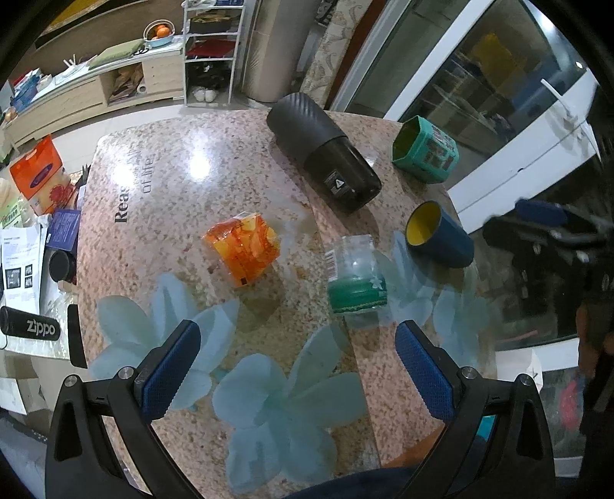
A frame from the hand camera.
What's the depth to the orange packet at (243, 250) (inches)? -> approximately 7.9 in
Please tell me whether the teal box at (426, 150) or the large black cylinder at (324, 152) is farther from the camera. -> the teal box
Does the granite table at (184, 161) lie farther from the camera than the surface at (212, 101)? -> nope
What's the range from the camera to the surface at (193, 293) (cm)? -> approximately 23.5 cm
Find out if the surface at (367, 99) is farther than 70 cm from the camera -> yep
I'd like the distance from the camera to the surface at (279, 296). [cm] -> approximately 26.1 cm
